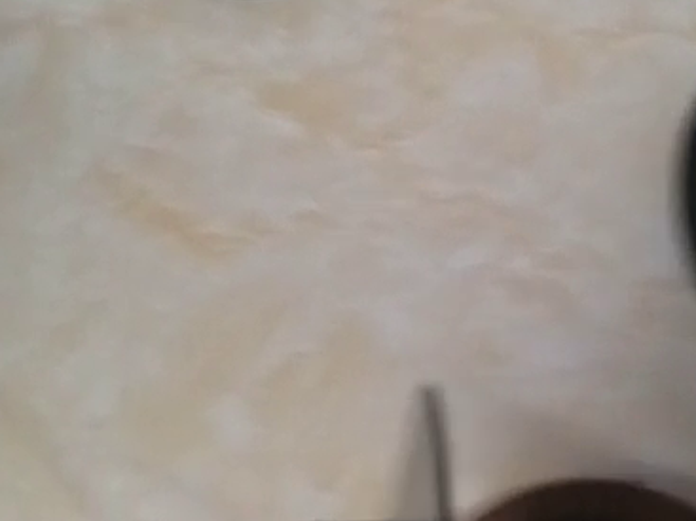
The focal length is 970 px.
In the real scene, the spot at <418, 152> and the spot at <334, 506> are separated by 102 mm, point to point.
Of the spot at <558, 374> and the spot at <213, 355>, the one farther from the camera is the spot at <213, 355>.
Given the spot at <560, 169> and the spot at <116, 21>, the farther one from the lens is the spot at <116, 21>.
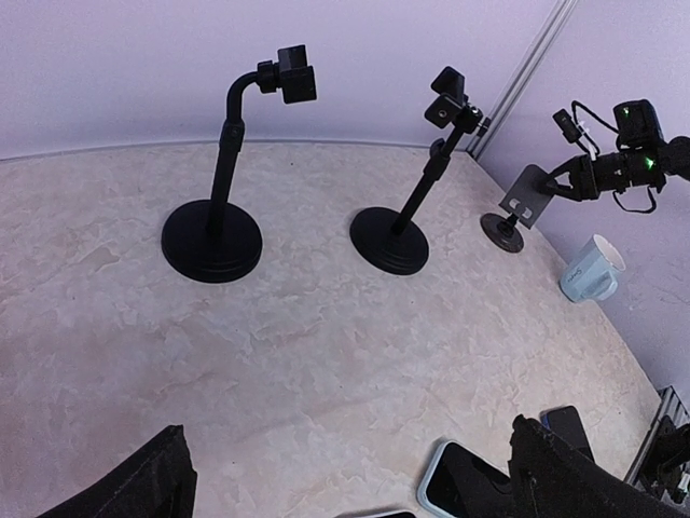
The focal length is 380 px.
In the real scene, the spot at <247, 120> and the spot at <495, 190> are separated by 528 mm, point to point.
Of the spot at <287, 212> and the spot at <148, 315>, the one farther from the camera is the spot at <287, 212>.
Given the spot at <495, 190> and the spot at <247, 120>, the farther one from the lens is the spot at <495, 190>.
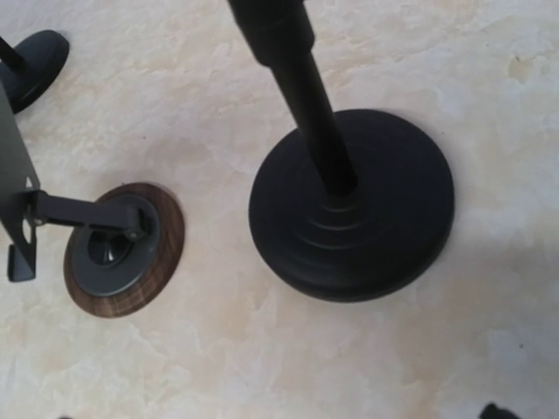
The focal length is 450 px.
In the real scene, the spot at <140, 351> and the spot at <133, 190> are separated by 108 mm, point to point.
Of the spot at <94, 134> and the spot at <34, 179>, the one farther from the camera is the spot at <94, 134>.
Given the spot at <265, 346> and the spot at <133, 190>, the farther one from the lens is the spot at <133, 190>.
